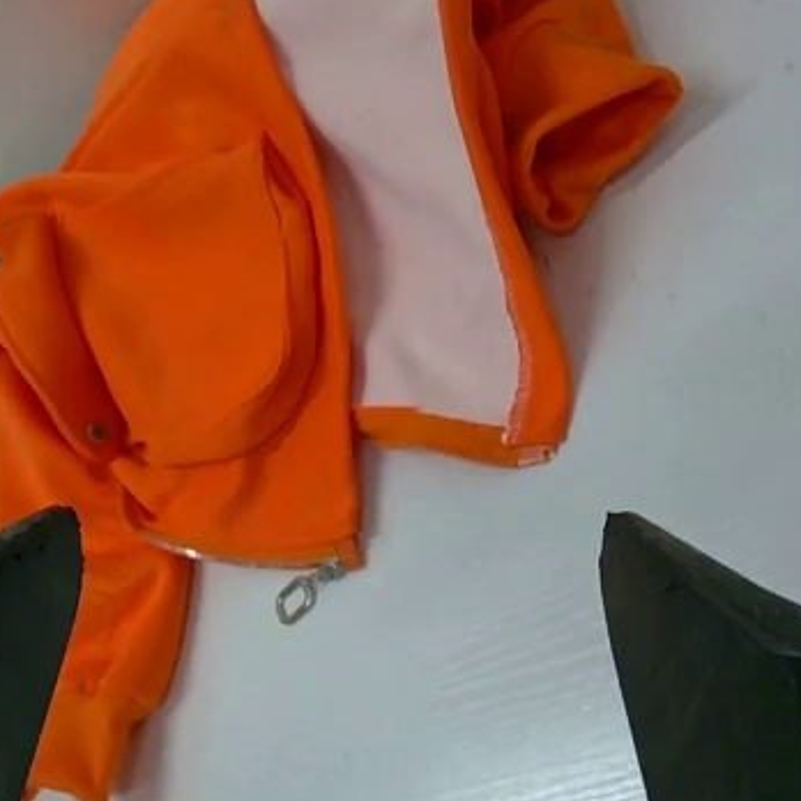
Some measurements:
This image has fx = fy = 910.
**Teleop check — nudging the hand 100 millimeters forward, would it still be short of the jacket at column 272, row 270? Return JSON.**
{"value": true}

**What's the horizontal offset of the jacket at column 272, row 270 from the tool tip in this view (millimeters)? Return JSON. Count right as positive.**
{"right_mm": -44}

